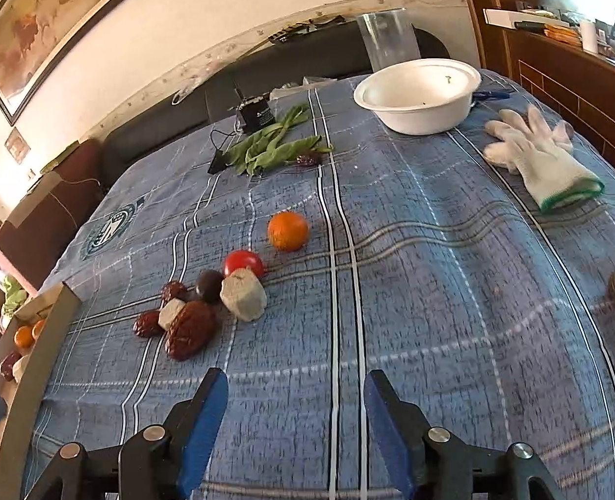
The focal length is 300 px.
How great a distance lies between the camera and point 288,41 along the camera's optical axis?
1105mm

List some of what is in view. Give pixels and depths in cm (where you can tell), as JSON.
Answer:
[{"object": "framed painting", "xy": [68, 22]}, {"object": "outlying orange", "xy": [289, 231], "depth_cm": 22.1}]

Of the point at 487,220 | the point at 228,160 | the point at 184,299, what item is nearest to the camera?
the point at 487,220

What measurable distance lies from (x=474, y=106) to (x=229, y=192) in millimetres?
337

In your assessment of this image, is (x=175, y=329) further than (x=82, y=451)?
Yes

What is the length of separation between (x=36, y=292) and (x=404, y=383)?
177.3 centimetres

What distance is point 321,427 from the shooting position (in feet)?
0.427

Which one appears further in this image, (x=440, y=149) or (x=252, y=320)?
(x=440, y=149)

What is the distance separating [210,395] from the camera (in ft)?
0.298

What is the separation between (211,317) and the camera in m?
0.193

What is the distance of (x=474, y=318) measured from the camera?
144 millimetres

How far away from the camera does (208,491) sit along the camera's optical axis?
116 mm

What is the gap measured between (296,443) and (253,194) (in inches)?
9.15

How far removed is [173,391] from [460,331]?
0.184 m

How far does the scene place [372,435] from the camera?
0.394ft

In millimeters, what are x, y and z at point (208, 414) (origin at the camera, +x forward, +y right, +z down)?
(84, -33, 53)

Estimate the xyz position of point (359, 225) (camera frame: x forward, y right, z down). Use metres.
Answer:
(0.221, 0.038, -0.019)

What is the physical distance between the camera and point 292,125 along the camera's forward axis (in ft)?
1.454
